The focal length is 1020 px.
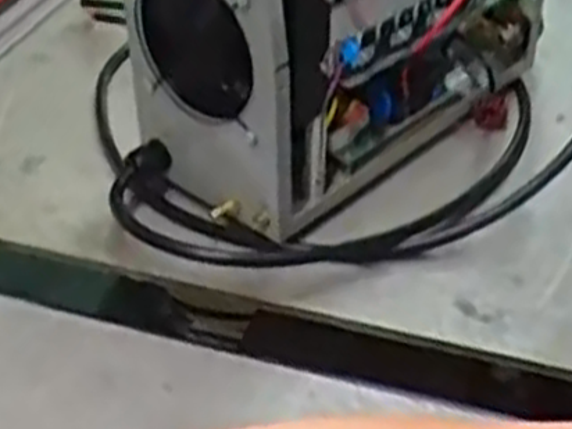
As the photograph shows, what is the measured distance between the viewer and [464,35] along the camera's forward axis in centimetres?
91.6

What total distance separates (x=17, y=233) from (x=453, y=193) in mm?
354

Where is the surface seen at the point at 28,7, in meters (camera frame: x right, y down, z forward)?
(-0.268, -0.215, 1.058)

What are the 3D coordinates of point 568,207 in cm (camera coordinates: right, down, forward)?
(22.2, -0.5, 80.0)

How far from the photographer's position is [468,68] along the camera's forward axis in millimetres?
906

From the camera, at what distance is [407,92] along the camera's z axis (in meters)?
0.826

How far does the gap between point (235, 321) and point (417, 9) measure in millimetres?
282

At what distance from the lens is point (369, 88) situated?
0.792m

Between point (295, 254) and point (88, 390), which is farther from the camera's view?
point (295, 254)

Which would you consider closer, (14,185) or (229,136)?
(229,136)

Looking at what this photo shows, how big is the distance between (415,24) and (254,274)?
0.245m

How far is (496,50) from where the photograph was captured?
3.035 feet

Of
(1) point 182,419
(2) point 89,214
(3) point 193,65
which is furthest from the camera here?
(2) point 89,214

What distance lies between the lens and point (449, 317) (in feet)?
2.274

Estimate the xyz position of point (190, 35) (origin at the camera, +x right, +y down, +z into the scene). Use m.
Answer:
(-0.066, -0.124, 0.704)

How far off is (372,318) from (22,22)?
0.540 metres

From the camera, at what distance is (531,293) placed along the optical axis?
719 mm

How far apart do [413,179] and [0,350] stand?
355mm

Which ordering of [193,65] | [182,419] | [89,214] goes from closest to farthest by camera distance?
[182,419]
[193,65]
[89,214]

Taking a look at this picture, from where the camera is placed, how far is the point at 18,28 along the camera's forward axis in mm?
1024

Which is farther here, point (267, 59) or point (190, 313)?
point (190, 313)

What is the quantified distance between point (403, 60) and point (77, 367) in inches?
13.82

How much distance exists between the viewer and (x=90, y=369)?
0.660 m
